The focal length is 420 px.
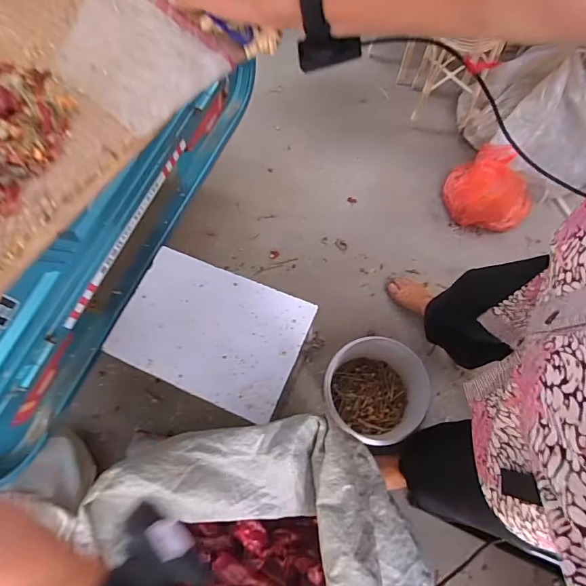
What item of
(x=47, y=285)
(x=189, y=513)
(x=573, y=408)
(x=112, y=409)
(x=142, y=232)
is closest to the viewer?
(x=573, y=408)

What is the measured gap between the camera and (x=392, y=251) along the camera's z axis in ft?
4.484

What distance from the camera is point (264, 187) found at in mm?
1463

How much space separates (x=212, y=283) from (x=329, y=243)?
1.976ft

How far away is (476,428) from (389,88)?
138.3 centimetres

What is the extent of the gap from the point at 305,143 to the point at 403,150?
360 mm

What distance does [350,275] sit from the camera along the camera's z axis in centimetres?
133.0

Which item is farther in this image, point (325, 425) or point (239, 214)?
point (239, 214)

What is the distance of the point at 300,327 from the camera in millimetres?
831

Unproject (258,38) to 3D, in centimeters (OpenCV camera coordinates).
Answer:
(-3.7, -27.8, 45.5)

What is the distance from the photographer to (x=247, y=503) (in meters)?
0.585

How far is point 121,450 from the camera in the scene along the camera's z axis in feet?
3.986

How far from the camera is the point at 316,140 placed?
60.38 inches

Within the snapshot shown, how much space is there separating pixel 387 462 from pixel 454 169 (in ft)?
3.226

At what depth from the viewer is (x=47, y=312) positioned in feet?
2.305

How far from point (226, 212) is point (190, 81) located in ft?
3.279

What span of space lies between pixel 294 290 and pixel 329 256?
167 mm

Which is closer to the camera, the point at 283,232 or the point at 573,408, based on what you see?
the point at 573,408

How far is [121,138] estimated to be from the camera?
16.52 inches

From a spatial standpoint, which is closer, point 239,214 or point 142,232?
point 142,232

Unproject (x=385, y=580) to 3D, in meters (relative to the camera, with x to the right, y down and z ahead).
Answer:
(0.138, 0.427, 0.618)

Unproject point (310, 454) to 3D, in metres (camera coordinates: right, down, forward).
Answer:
(0.026, 0.234, 0.603)

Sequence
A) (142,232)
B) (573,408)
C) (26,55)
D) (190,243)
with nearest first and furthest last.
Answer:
(573,408), (26,55), (142,232), (190,243)
